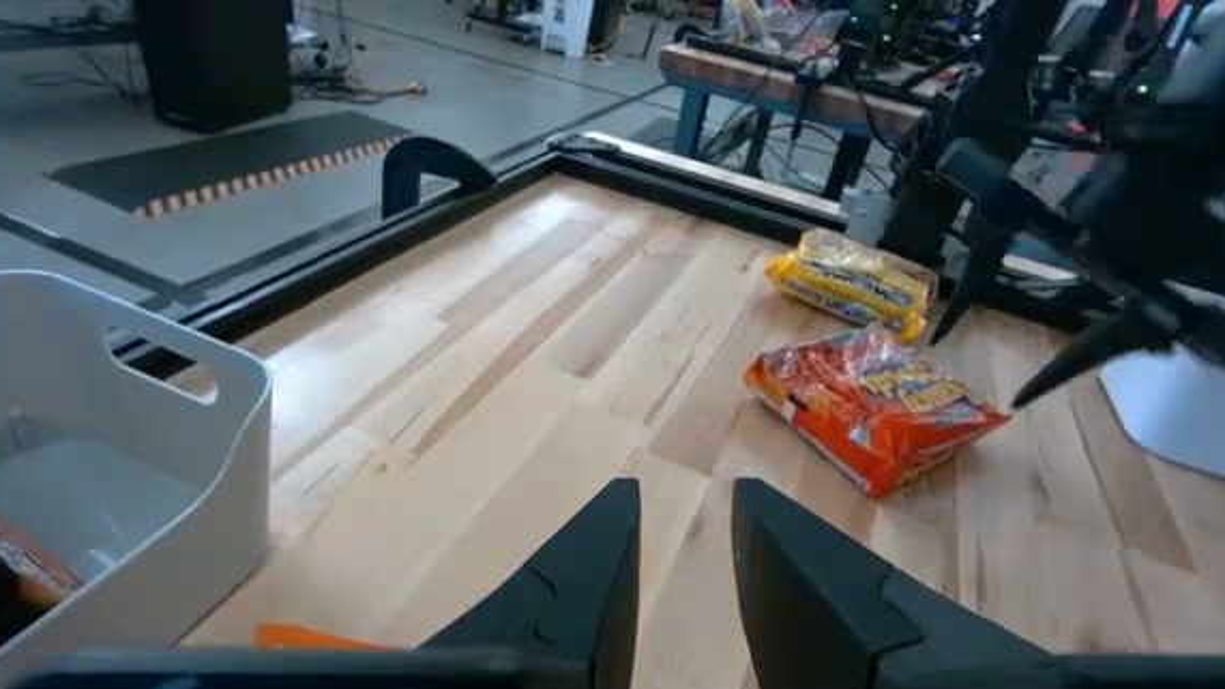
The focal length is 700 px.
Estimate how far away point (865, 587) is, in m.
0.070
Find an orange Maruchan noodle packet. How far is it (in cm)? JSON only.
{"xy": [863, 396], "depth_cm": 40.0}
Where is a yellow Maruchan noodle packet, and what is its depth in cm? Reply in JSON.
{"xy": [867, 286], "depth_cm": 54.4}
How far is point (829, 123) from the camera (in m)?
1.636
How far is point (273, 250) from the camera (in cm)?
237.1
